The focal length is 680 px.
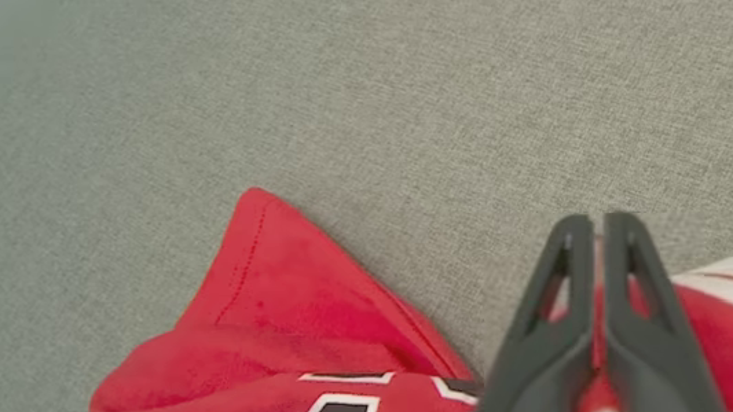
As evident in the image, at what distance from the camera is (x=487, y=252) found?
0.812 feet

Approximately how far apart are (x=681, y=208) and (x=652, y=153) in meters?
0.025

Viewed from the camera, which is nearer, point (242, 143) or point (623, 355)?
point (623, 355)

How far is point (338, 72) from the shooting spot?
33.4 centimetres

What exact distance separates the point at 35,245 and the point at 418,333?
0.247m

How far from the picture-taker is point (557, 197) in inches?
9.51

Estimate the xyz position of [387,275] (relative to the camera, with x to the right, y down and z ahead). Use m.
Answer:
(0.008, 0.026, 0.267)

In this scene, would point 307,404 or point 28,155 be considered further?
point 28,155

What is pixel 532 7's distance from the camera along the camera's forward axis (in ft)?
0.964

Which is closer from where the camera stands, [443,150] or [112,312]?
[443,150]

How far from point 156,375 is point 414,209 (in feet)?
0.347

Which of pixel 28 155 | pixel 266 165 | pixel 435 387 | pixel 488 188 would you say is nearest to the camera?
pixel 435 387

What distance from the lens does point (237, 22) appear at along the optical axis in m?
0.395

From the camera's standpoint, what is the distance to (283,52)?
36.2 centimetres

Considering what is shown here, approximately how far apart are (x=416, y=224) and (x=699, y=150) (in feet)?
0.367

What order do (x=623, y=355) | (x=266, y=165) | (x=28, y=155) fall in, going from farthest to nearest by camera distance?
(x=28, y=155), (x=266, y=165), (x=623, y=355)

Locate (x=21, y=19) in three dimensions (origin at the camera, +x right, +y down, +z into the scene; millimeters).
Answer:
(-231, -130, 542)

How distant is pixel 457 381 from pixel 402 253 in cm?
6.9

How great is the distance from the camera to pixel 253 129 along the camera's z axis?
345mm

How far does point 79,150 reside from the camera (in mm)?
413

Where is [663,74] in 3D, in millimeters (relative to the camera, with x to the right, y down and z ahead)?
(112, -51, 242)

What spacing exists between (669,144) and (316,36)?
0.194m

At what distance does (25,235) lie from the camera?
1.333 ft
